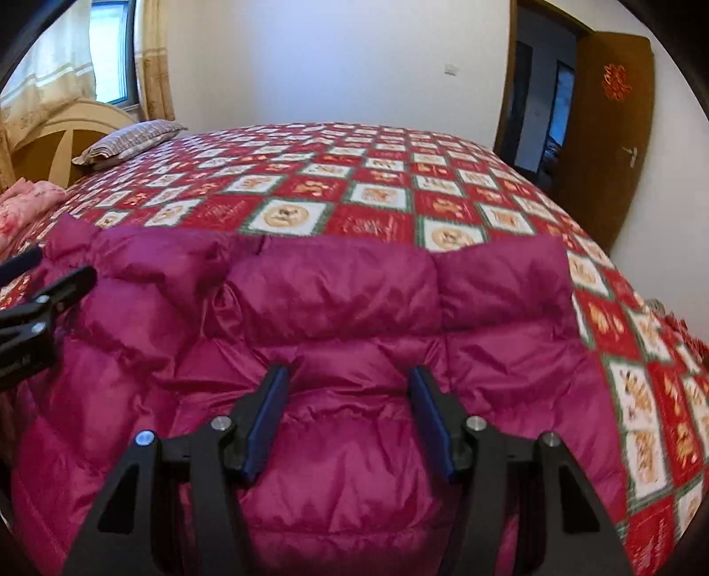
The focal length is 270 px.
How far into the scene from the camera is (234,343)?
121 millimetres

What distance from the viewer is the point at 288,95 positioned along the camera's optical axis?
1.567 m

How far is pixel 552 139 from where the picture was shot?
2.544 meters

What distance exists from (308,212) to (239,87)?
6.898 ft

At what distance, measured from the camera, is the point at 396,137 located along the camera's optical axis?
0.771 metres

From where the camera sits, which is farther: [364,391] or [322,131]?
[322,131]

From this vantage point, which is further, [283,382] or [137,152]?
[137,152]

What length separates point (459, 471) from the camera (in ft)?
0.190

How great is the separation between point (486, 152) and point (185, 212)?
3.156 ft

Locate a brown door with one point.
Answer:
[616, 142]

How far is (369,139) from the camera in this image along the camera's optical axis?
2.358 ft

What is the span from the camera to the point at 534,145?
271.7cm

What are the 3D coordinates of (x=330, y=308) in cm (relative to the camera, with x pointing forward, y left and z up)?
(11.5, 0.7, -0.2)

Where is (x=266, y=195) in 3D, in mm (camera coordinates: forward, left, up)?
(345, 110, 149)

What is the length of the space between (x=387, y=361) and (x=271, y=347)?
2.08 inches

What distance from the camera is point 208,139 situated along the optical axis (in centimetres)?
86.4

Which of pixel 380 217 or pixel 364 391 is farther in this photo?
pixel 380 217

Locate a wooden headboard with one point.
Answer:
(57, 142)

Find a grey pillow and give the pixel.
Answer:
(128, 142)

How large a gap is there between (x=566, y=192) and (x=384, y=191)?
8.168ft
